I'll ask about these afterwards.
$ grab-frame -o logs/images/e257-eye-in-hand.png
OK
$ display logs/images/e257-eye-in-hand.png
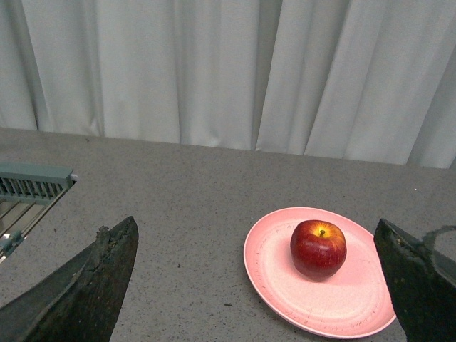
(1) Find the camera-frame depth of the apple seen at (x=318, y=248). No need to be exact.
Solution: approximately 378mm
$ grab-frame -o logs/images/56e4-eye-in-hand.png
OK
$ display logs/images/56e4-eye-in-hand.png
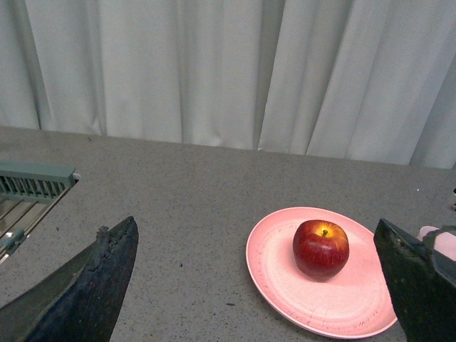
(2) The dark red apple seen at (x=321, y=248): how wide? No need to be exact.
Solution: approximately 74mm
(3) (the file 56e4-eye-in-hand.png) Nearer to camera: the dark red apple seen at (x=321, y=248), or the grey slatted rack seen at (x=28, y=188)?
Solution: the dark red apple
